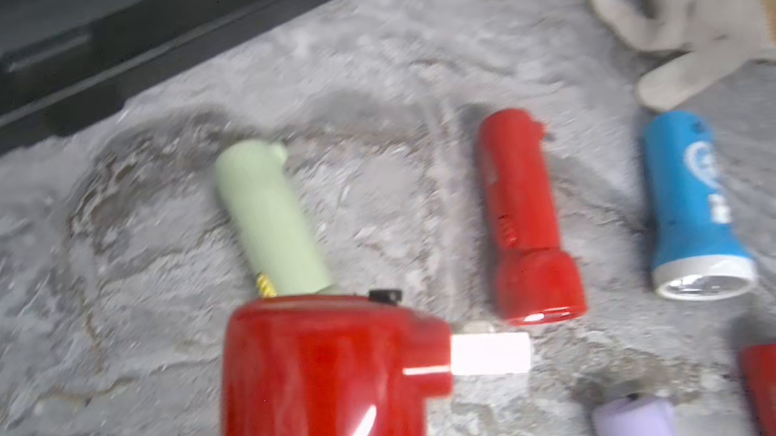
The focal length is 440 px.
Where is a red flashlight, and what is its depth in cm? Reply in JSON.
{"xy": [537, 274], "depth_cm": 23.9}
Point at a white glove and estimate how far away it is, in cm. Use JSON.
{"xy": [718, 18], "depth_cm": 34.3}
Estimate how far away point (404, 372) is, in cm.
7.1
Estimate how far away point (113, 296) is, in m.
0.23
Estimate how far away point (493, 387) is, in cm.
25.7
